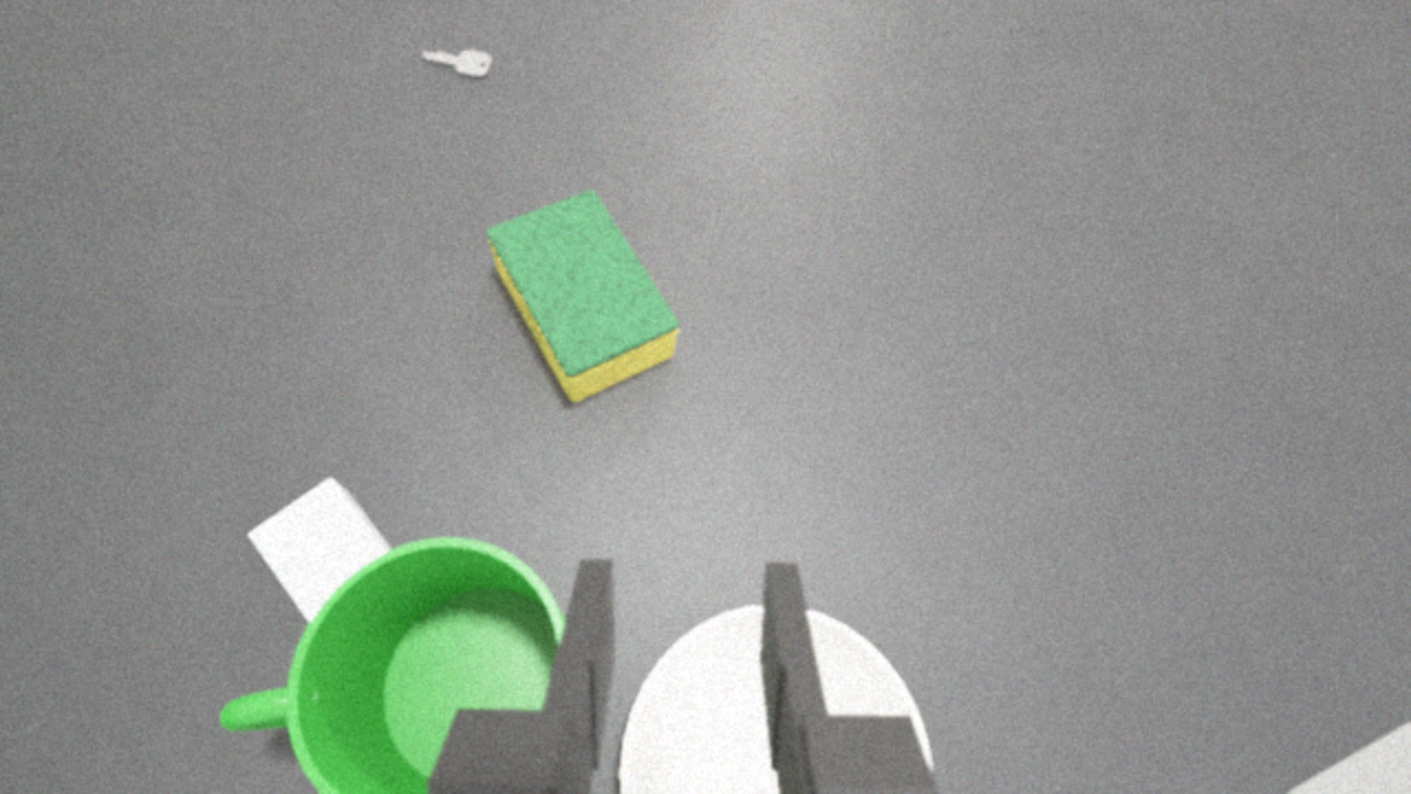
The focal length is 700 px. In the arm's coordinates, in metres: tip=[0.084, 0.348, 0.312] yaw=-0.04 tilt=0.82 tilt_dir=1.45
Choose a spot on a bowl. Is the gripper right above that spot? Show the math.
Bowl: pixel (722, 715)
Spot straight below the gripper: (648, 670)
Offset right in the image ≈ 0.036 m
Offset up in the image ≈ -0.019 m
Image right, in the arm's axes = (cos(yaw), sin(yaw)) = (cos(-0.04), sin(-0.04)) = (0.999, -0.040)
Image up, in the arm's axes = (-sin(yaw), cos(yaw)) = (0.040, 0.999)
Move = offset right × image right + offset up × image up = 0.036 × (0.999, -0.040) + (-0.019) × (0.040, 0.999) = (0.035, -0.020) m
New position = tip + move = (0.084, 0.348) + (0.035, -0.020) = (0.119, 0.328) m
Distance to move = √(0.035² + (-0.020)²) = 0.040 m
Lined up (within 0.02 m)? 0.040 ≥ 0.02, so no
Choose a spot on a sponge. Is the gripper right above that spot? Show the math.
Sponge: pixel (583, 294)
Spot straight below the gripper: (648, 670)
Offset right in the image ≈ -0.044 m
Offset up in the image ≈ 0.186 m
Image right, in the arm's axes = (cos(yaw), sin(yaw)) = (cos(-0.04), sin(-0.04)) = (0.999, -0.040)
Image up, in the arm's axes = (-sin(yaw), cos(yaw)) = (0.040, 0.999)
Move = offset right × image right + offset up × image up = -0.044 × (0.999, -0.040) + 0.186 × (0.040, 0.999) = (-0.037, 0.188) m
New position = tip + move = (0.084, 0.348) + (-0.037, 0.188) = (0.047, 0.536) m
Distance to move = √((-0.037)² + 0.188²) = 0.192 m
Lined up (within 0.02 m)? 0.192 ≥ 0.02, so no
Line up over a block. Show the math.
Block: pixel (318, 543)
Spot straight below the gripper: (648, 670)
Offset right in the image ≈ -0.155 m
Offset up in the image ≈ 0.051 m
Image right, in the arm's axes = (cos(yaw), sin(yaw)) = (cos(-0.04), sin(-0.04)) = (0.999, -0.040)
Image up, in the arm's axes = (-sin(yaw), cos(yaw)) = (0.040, 0.999)
Move = offset right × image right + offset up × image up = -0.155 × (0.999, -0.040) + 0.051 × (0.040, 0.999) = (-0.153, 0.057) m
New position = tip + move = (0.084, 0.348) + (-0.153, 0.057) = (-0.069, 0.405) m
Distance to move = √((-0.153)² + 0.057²) = 0.163 m
Lined up to begin with (within 0.02 m)? 0.163 ≥ 0.02, so no
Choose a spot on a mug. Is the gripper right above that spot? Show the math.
Mug: pixel (408, 662)
Spot straight below the gripper: (648, 670)
Offset right in the image ≈ -0.111 m
Offset up in the image ≈ 0.002 m
Image right, in the arm's axes = (cos(yaw), sin(yaw)) = (cos(-0.04), sin(-0.04)) = (0.999, -0.040)
Image up, in the arm's axes = (-sin(yaw), cos(yaw)) = (0.040, 0.999)
Move = offset right × image right + offset up × image up = -0.111 × (0.999, -0.040) + 0.002 × (0.040, 0.999) = (-0.111, 0.006) m
New position = tip + move = (0.084, 0.348) + (-0.111, 0.006) = (-0.027, 0.354) m
Distance to move = √((-0.111)² + 0.006²) = 0.111 m
Lined up (within 0.02 m)? 0.111 ≥ 0.02, so no
